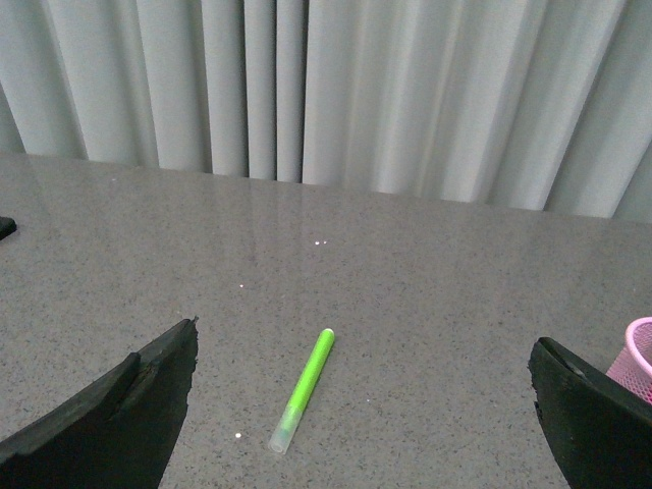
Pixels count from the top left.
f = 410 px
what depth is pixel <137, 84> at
Around 27.7 inches.
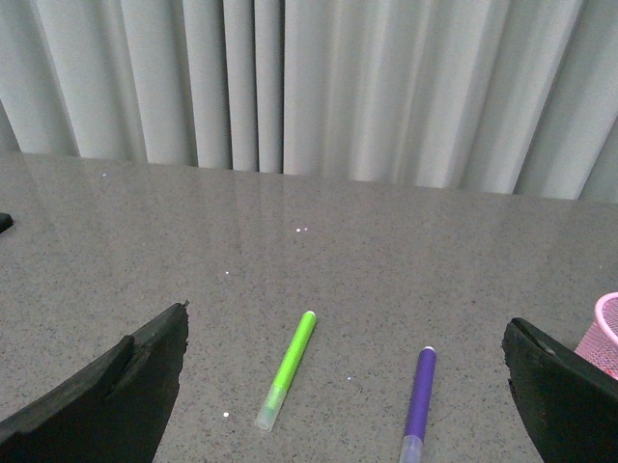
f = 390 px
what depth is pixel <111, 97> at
Around 28.4 inches.
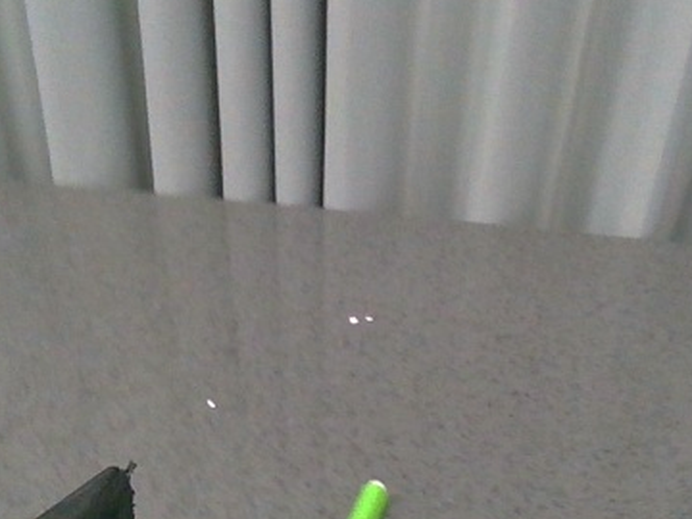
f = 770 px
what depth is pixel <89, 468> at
Around 14.8 inches.
